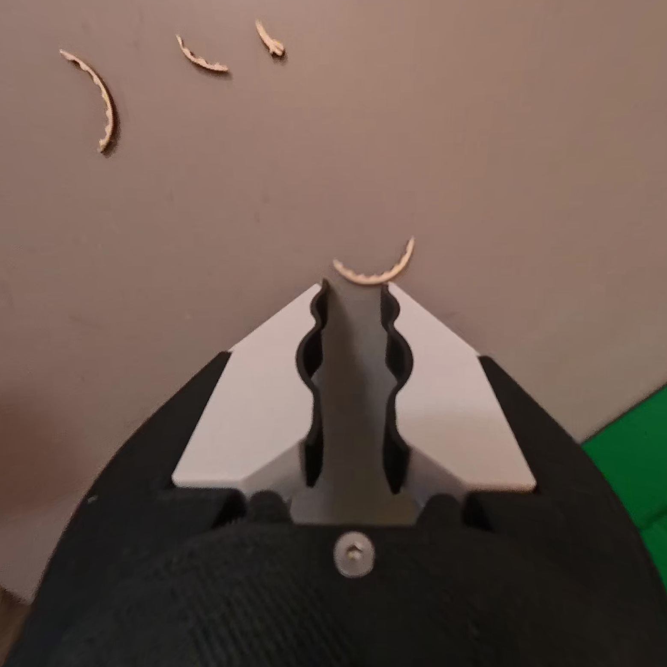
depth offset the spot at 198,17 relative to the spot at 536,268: -2.9 cm
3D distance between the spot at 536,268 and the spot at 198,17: 16.5 cm
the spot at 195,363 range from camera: 17.3 cm
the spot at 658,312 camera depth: 15.5 cm
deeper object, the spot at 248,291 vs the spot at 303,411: the spot at 248,291
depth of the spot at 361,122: 13.1 cm
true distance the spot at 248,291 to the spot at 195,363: 4.6 cm
